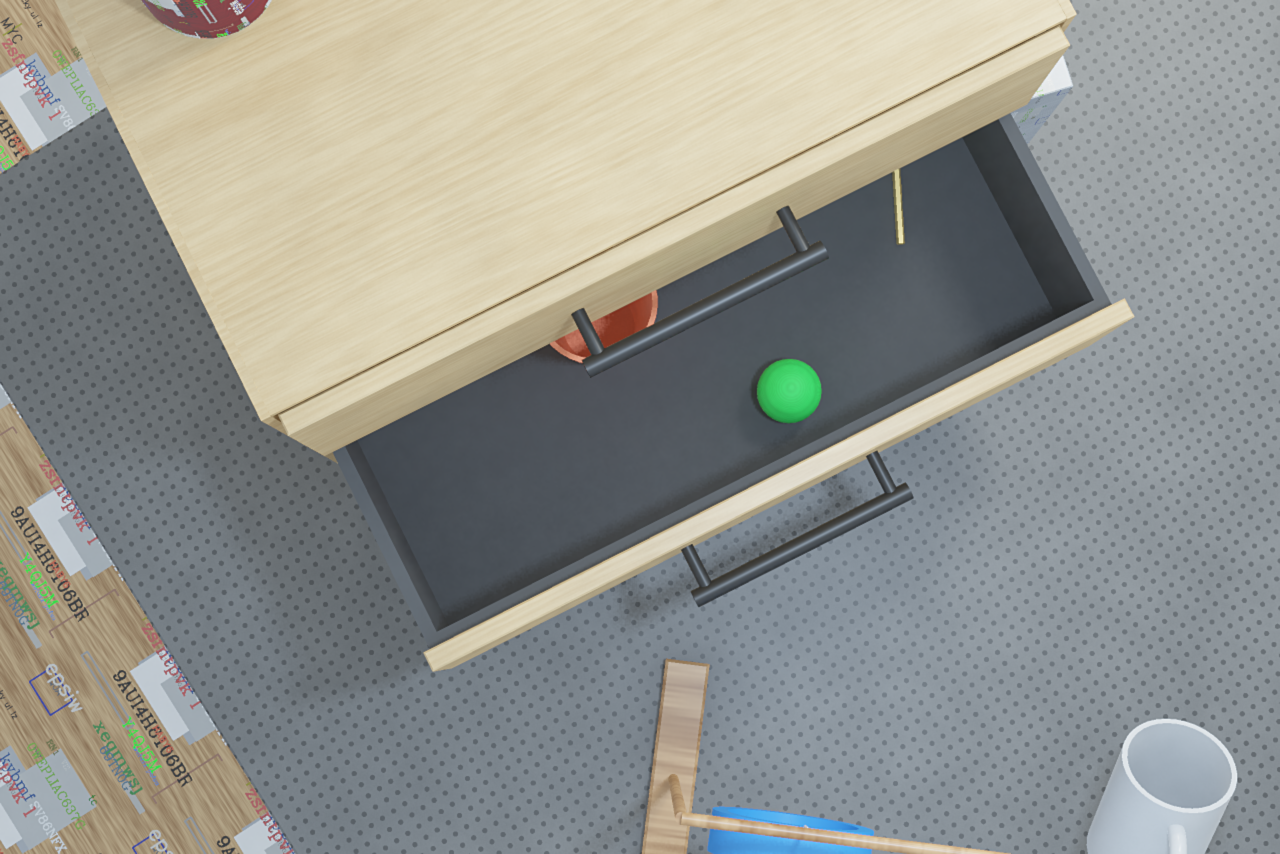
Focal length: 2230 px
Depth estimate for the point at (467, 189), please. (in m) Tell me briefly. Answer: It's roughly 1.13 meters from the lens.
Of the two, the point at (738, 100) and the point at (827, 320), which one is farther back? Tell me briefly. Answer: I'd go with the point at (827, 320).
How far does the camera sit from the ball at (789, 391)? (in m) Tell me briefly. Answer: Maybe 1.36 meters.
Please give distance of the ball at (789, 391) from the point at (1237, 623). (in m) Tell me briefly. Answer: About 0.40 meters, straight-line.
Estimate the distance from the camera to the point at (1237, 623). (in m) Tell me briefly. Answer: The camera is 1.54 meters from the point at (1237, 623).
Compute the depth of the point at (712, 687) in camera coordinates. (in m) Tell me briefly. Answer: About 1.53 meters.
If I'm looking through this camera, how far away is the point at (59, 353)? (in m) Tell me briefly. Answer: 1.56 meters.
